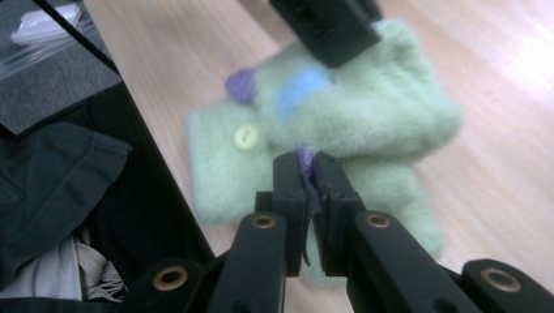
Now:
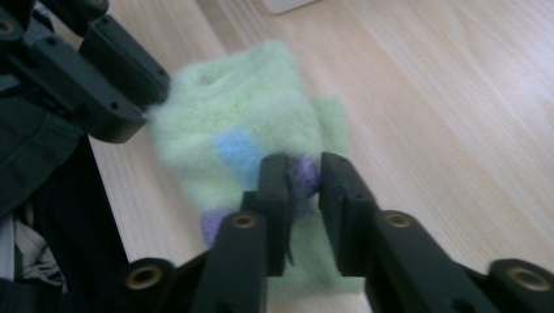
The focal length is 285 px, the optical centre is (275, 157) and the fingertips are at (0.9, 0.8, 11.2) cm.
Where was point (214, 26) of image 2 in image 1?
[261, 22]
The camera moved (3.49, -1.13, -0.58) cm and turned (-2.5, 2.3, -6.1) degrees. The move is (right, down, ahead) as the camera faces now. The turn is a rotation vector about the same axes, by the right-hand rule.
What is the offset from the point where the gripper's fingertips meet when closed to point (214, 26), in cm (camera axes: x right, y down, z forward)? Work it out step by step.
Match in image 1: (261, 22)
Lens distortion: small
With the camera's turn undone = (261, 22) rotated by (2.5, -2.3, 6.1) degrees = (265, 5)
Parallax in x = 265 - 214 = 51 px
Pixels from centre = 265 - 275 = -10 px
Depth = (focal length * move right - pixels from centre * move ahead) / parallax = (285 * 3.49 - (-10) * (-0.58)) / 51 = (994.65 - 5.8) / 51 = 988.85 / 51 = 19.4 cm
Right of the camera = (x - centre x) * depth / focal length = (214 - 275) * 19.4 / 285 = -4.2 cm
Down from the camera = (y - centre y) * depth / focal length = (26 - 157) * 19.4 / 285 = -8.9 cm
From the fingertips = (right, down, depth) - fingertips = (-4.2, -8.9, 19.4) - (0.9, 0.8, 11.2) = (-5.1, -9.7, 8.2) cm
Would closing now pinch that exact spot? no
